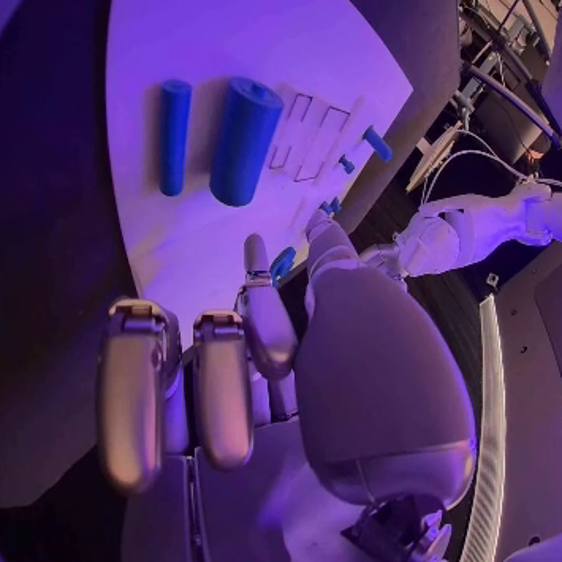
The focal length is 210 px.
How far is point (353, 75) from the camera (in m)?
0.159
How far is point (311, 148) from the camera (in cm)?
17.6
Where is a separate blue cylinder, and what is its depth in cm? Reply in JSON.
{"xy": [252, 110], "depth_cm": 9.4}
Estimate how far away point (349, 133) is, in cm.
22.9
